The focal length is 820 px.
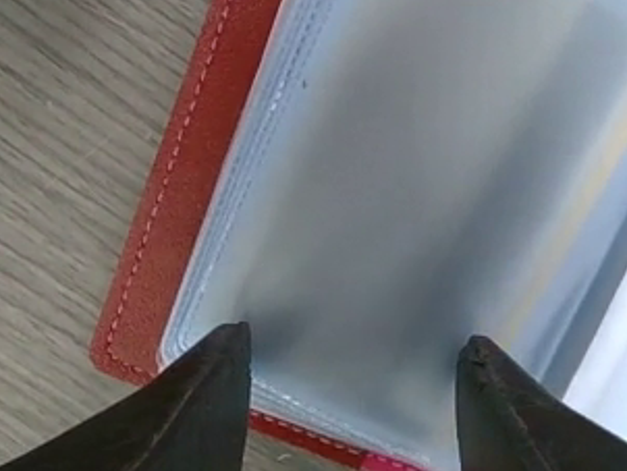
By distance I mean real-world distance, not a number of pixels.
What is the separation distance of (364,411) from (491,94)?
6.5cm

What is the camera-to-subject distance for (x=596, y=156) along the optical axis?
0.142 m

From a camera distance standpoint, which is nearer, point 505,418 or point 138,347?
point 505,418

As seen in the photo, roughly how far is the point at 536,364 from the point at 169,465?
81mm

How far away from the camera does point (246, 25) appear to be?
0.149 metres

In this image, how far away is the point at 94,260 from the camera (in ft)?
0.520

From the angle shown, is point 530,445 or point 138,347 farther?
point 138,347

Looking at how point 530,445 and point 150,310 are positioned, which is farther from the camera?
point 150,310

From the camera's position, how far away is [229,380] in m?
0.130

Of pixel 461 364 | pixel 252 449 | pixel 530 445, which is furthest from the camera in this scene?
pixel 252 449

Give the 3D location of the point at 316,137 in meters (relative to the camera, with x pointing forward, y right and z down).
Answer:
(0.147, 0.001, -0.017)

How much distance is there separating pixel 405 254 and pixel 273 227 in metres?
0.025

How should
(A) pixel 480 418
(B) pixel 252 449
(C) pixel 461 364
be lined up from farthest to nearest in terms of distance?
(B) pixel 252 449 > (C) pixel 461 364 > (A) pixel 480 418

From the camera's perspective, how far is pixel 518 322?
0.147 meters

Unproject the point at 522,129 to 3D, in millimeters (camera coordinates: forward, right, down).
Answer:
(142, 37, -19)

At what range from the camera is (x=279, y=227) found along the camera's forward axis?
0.150m

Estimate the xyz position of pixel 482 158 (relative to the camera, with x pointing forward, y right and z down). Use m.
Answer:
(0.144, 0.030, -0.014)

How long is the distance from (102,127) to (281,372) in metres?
0.057

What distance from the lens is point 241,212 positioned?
0.150m

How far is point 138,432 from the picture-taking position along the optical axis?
0.096m

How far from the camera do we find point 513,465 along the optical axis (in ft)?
0.305

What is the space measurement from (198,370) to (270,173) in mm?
42

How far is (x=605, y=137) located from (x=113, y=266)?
9.4 centimetres
